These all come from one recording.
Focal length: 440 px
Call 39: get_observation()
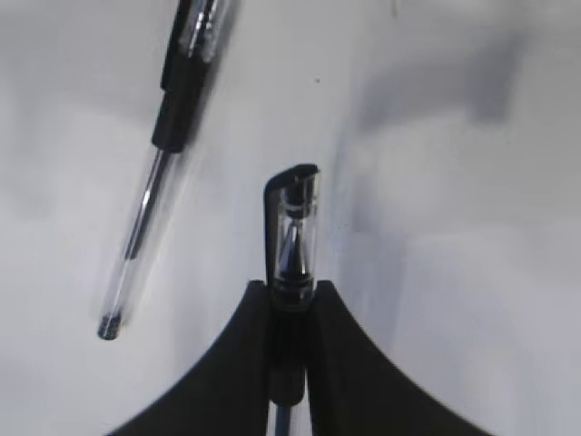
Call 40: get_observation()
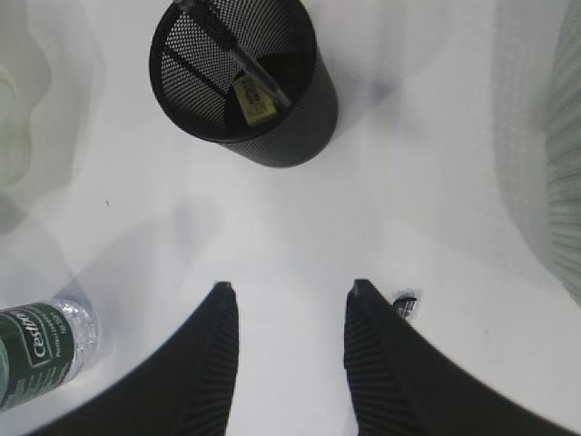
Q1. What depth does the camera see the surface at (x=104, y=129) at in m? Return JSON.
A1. {"answer_m": 0.340}

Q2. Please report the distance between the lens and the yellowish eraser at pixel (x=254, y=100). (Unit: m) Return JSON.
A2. {"answer_m": 0.298}

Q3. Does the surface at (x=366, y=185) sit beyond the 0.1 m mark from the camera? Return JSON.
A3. {"answer": true}

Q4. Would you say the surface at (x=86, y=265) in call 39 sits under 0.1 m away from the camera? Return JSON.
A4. {"answer": false}

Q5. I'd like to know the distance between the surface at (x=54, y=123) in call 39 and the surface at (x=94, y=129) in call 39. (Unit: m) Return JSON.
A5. {"answer_m": 0.013}

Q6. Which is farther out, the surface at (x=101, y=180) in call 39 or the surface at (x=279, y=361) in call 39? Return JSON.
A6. {"answer": "surface at (x=101, y=180) in call 39"}

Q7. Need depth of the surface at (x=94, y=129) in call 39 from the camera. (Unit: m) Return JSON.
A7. {"answer_m": 0.148}

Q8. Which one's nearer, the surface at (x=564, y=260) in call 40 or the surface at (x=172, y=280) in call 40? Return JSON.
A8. {"answer": "surface at (x=564, y=260) in call 40"}

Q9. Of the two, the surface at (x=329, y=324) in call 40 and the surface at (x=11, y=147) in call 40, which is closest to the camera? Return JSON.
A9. {"answer": "surface at (x=329, y=324) in call 40"}

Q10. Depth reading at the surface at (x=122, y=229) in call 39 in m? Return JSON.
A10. {"answer_m": 0.163}

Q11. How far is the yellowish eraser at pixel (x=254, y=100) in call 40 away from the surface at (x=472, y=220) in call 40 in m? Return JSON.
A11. {"answer_m": 0.159}

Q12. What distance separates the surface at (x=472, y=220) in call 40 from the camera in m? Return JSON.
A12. {"answer_m": 0.276}

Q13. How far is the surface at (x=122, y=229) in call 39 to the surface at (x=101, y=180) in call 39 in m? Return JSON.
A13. {"answer_m": 0.019}

